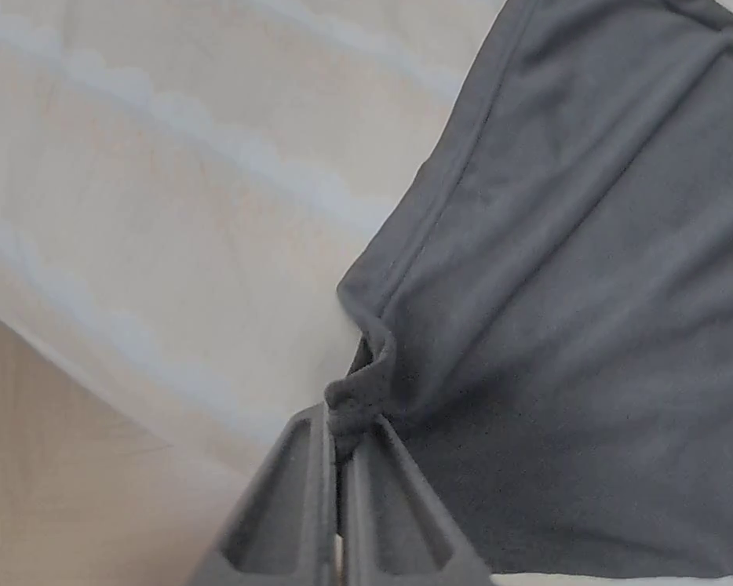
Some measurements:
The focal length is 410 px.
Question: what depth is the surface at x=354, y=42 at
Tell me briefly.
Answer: Roughly 15.6 cm.

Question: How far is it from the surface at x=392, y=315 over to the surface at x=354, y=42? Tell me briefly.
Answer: About 12.0 cm, straight-line.

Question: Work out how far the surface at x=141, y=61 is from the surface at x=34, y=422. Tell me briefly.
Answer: roughly 55.3 cm

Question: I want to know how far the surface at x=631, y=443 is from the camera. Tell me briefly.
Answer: Estimated at 13.0 cm.

